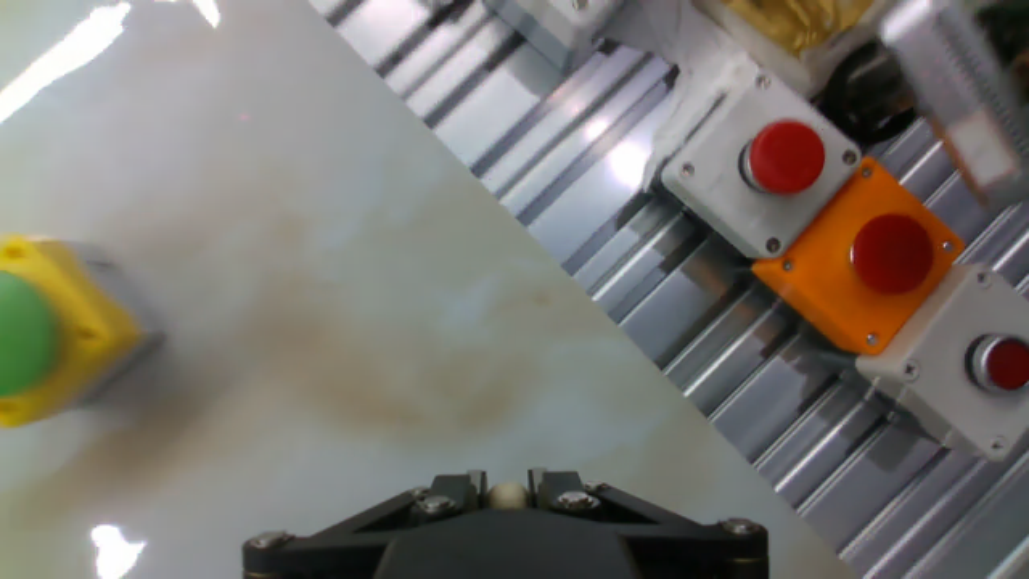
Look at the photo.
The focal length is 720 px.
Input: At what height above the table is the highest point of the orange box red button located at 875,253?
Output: 8.3 cm.
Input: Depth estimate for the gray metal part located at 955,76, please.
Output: 24.6 cm.
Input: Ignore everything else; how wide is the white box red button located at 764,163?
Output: 7.2 cm.
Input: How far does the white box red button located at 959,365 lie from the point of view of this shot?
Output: 35.6 cm.
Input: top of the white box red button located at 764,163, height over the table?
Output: 9.7 cm.
